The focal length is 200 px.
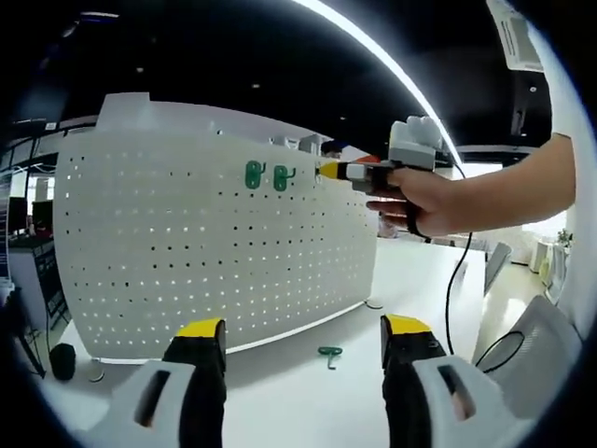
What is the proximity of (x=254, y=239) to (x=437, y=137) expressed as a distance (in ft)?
1.026

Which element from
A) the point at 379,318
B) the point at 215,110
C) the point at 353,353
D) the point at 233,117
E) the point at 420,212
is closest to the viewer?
the point at 420,212

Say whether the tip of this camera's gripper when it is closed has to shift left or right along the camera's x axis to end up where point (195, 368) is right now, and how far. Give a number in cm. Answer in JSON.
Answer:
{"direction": "left", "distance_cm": 3.8}

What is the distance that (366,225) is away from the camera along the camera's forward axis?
49.6 cm

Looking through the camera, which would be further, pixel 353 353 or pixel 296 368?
pixel 353 353

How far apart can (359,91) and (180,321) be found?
3213mm

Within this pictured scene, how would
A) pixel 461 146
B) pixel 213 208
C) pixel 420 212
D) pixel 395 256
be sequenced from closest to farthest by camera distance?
pixel 420 212, pixel 213 208, pixel 395 256, pixel 461 146

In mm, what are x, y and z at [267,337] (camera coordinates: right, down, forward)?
(-67, 217, 346)

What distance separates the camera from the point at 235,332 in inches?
11.97

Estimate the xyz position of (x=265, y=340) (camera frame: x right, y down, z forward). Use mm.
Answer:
(-71, 222, 342)

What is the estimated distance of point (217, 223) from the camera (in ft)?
0.900

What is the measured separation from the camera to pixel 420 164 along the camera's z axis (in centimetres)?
20.7

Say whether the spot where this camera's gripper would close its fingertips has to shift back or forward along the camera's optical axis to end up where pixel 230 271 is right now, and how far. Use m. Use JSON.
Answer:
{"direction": "forward", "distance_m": 0.169}

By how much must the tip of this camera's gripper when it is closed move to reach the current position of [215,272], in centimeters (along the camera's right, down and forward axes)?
(-12.8, 1.7, 15.4)

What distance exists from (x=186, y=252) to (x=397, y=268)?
928 millimetres

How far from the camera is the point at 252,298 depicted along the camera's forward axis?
32.0 cm

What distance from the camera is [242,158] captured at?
285mm

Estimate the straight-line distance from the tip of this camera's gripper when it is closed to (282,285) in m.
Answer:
0.239

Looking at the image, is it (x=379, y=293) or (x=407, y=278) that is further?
(x=407, y=278)

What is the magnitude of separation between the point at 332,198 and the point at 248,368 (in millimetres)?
366

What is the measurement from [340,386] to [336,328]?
0.183 meters

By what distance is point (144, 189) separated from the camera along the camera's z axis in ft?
0.661

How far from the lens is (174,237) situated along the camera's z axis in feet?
0.775

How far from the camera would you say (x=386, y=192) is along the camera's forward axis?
264 mm

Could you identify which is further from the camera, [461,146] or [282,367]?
[461,146]

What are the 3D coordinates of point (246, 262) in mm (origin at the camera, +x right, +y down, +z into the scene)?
(-88, 56, 308)

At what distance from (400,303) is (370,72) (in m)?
2.783
